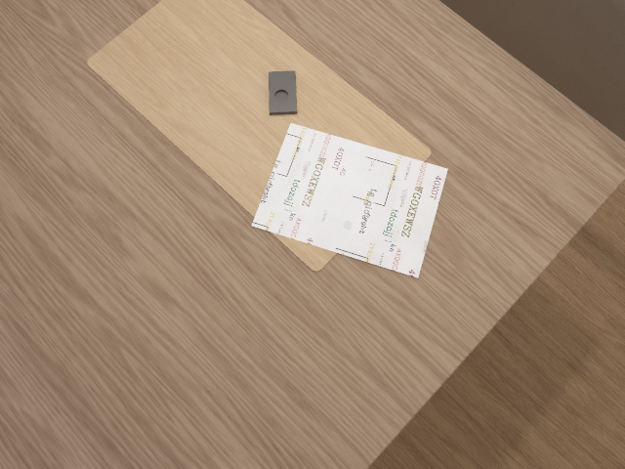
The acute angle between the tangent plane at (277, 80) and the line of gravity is 90°.
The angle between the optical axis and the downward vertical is 18°.
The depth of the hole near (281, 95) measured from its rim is 6 mm.
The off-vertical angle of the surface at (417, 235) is 90°.
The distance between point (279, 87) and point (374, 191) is 268 mm.
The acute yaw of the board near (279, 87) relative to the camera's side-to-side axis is 87°.
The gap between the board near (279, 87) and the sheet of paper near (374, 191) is 18 mm.
